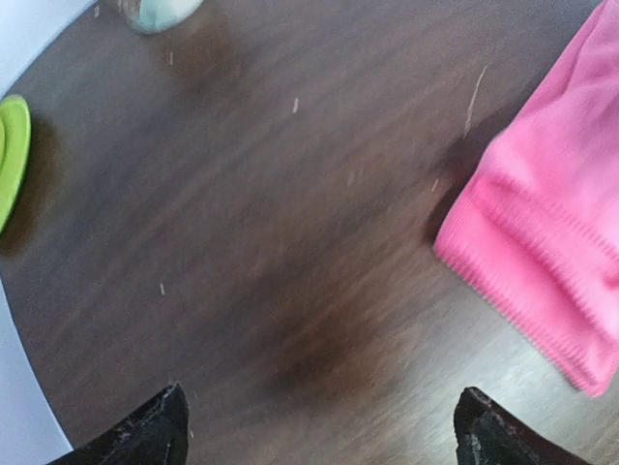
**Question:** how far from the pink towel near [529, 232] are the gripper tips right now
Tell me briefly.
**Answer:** Around 12.3 cm, I'd say.

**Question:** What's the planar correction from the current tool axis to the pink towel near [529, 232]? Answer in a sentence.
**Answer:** It's 10.0 cm to the right and 3.6 cm up in the gripper's frame.

